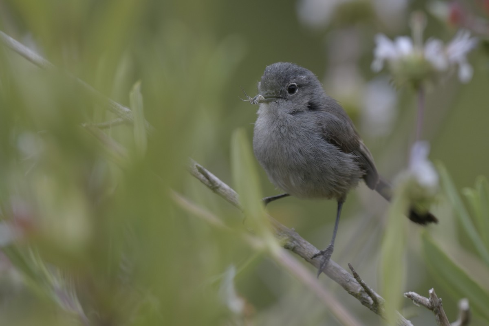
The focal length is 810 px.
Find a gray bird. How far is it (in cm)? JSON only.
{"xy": [312, 144], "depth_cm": 26.9}
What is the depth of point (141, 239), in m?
0.13
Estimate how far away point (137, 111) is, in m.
0.14
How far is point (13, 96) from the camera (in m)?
0.13
